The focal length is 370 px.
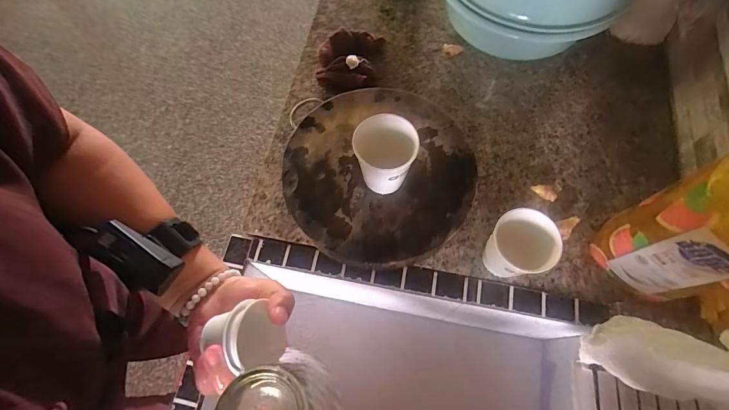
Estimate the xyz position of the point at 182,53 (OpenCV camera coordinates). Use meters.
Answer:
(-0.779, -0.650, 1.569)

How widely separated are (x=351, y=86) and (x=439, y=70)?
16.2 centimetres

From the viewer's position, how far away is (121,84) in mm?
1537

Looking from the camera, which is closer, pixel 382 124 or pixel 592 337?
pixel 592 337

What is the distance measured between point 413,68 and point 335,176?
25.3 cm

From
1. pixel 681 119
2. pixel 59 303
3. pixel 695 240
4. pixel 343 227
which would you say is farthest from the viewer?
pixel 681 119

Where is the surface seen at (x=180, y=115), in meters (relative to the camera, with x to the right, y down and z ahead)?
(-0.750, -0.364, 1.495)

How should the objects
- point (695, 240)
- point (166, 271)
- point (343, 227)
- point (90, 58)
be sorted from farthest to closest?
point (90, 58)
point (343, 227)
point (695, 240)
point (166, 271)

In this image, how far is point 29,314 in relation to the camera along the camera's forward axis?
0.212 metres

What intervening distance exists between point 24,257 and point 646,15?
32.18 inches

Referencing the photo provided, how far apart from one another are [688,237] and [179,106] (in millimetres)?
1639

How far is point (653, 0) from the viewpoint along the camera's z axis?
56.2 cm

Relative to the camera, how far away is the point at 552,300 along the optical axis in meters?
0.472

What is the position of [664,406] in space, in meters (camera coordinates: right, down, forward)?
(0.327, 0.219, 0.399)

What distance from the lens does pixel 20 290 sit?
0.207 metres

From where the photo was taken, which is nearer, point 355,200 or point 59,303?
point 59,303

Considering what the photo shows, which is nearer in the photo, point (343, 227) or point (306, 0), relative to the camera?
point (343, 227)

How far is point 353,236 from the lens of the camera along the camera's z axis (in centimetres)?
46.8

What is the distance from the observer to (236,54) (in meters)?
1.586

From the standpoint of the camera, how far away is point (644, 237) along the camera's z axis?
0.392m

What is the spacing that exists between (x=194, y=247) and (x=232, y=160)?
3.751 feet

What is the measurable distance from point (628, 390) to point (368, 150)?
0.390 metres

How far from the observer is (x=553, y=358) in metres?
0.602
